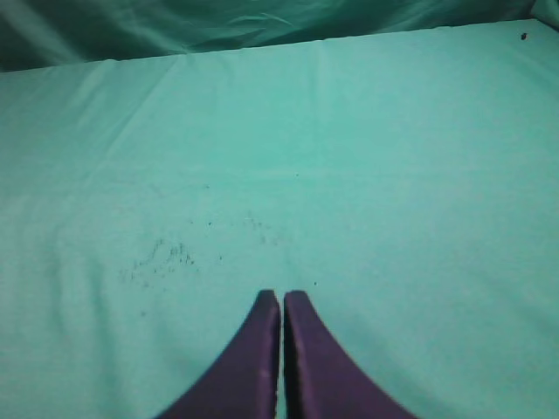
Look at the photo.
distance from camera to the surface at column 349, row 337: 25.5 cm.
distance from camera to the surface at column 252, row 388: 7.0 cm.
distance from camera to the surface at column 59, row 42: 73.7 cm.
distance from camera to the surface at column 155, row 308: 29.3 cm.
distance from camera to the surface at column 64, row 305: 30.7 cm.
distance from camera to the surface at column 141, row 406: 24.1 cm.
